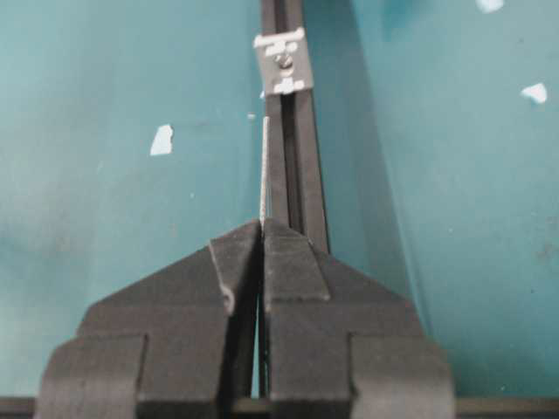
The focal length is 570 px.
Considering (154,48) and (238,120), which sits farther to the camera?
(154,48)

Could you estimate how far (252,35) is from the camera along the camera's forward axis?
0.32 meters

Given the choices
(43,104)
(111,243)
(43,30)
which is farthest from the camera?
(43,30)

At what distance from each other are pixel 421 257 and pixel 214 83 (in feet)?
0.48

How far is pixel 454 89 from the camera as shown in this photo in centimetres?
26.8

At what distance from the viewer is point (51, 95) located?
31.5 centimetres

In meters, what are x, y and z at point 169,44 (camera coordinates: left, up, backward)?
(0.060, 0.098, -0.322)

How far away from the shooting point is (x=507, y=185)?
234mm

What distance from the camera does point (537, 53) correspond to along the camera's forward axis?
0.27 metres

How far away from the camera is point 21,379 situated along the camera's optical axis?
22.5 cm

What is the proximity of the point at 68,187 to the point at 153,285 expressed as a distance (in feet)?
0.67

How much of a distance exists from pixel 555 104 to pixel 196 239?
170mm

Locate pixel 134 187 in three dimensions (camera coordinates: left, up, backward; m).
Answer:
(0.067, 0.015, -0.269)

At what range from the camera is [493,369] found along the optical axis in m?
0.20

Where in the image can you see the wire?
(264, 167)

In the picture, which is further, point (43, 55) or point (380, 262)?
point (43, 55)

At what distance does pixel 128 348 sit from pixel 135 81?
0.857ft

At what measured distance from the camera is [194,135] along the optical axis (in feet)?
0.92
